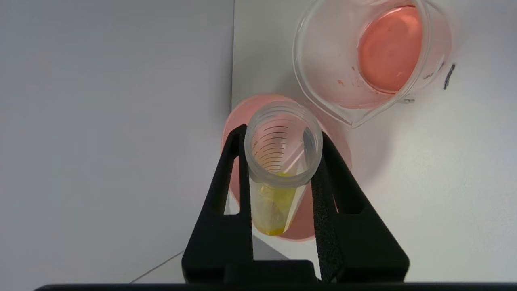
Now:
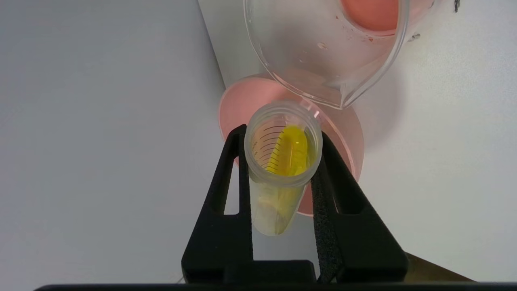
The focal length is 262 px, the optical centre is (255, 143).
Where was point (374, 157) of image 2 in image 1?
hidden
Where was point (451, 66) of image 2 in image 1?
[434, 130]
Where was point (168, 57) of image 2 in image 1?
[194, 65]
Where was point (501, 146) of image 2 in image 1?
[464, 207]
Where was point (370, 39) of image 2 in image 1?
[375, 93]
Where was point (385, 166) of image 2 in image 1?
hidden
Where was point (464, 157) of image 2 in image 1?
[433, 214]
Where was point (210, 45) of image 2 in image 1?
[230, 69]
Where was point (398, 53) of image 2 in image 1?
[394, 111]
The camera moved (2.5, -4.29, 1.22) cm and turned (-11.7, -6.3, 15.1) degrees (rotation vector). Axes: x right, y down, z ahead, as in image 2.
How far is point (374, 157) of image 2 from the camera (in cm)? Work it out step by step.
Same point in image 1: hidden, so can't triangulate
Depth by eye ≈ 27.4 cm
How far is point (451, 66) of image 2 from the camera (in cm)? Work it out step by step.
Same point in image 1: (434, 130)
Lens distortion: small
With the camera's turn undone = (434, 130) rotated by (11.7, 6.3, -15.1) degrees = (472, 14)
Shift in y = 14 − 66 = -52 px
Pixels from centre = 14 − 143 = -129 px
Depth = (focal length × move down − pixels from centre × move ahead) ÷ shift = (262 × (-4.29) − (-129) × 1.22) ÷ (-52) = (-1123.98 − (-157.38)) ÷ (-52) = -966.6 ÷ (-52) = 18.6 cm
